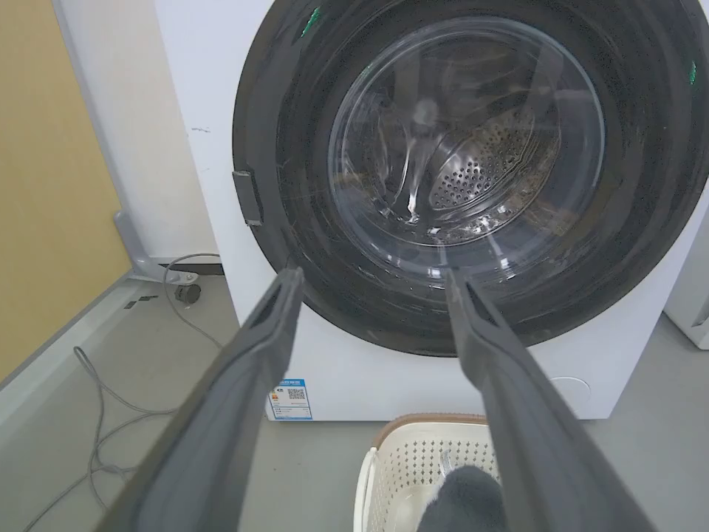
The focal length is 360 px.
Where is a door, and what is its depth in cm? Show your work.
Position in the image: (650, 185)
Endpoints: (233, 178), (704, 178)
Size in the image = 704 - 233 = 471 px
Physical size: about 47.8 cm
Distance = focal length * physical size / size in the image = 360 * 47.8 / 471 = 36.5 cm
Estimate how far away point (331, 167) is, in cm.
41.7
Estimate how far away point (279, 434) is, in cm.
66.0
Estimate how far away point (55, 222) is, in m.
0.80
